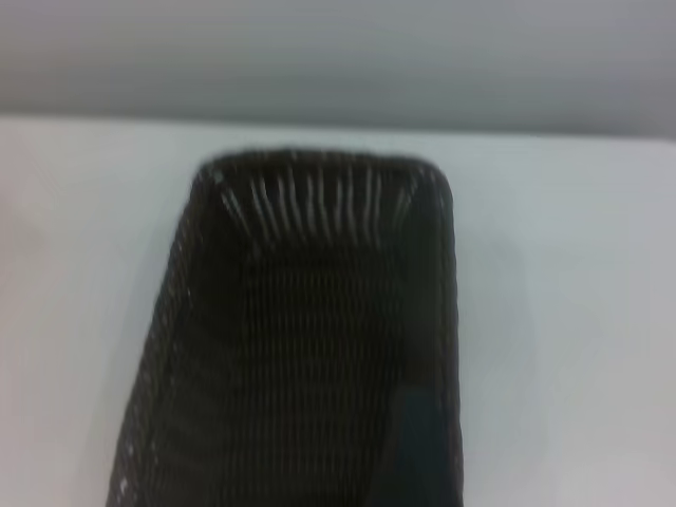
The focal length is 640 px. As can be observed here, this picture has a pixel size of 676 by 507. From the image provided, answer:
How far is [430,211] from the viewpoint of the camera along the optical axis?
48.8 cm

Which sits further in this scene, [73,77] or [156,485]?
[73,77]

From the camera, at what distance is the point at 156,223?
0.599m

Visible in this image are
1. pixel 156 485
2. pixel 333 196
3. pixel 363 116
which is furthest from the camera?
pixel 363 116

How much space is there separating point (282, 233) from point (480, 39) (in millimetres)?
277

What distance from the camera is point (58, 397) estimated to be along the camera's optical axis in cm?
50.0

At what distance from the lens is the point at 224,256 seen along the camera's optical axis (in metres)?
0.515

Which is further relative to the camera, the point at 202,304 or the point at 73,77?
the point at 73,77

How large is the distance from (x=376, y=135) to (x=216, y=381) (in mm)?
320

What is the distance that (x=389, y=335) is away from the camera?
20.00 inches

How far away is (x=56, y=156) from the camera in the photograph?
2.119ft

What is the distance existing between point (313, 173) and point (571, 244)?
0.812ft

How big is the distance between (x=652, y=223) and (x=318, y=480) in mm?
387

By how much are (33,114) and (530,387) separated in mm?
615

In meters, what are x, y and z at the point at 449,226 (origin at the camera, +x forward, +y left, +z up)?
(0.463, -0.085, 0.024)

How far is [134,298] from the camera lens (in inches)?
21.73

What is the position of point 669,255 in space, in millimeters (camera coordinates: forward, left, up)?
(575, -299, 4)

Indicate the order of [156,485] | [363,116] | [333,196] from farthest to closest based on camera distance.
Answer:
[363,116] > [333,196] > [156,485]

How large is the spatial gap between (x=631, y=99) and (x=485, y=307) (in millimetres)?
306

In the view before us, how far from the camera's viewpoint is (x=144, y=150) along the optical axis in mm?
652

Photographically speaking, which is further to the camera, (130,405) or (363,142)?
(363,142)

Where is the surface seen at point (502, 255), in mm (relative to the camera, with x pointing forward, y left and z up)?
(575, -152, 4)

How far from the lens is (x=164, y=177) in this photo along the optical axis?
0.630 metres
